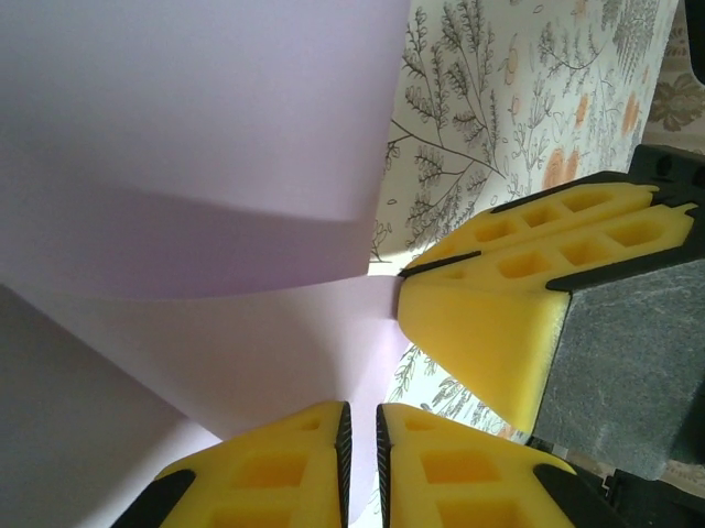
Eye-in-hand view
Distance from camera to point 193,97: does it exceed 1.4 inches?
yes

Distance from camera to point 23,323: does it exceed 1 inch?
yes

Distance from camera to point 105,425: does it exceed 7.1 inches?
no

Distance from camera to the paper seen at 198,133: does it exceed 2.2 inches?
yes

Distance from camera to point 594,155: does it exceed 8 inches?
yes

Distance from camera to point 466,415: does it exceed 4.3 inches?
yes

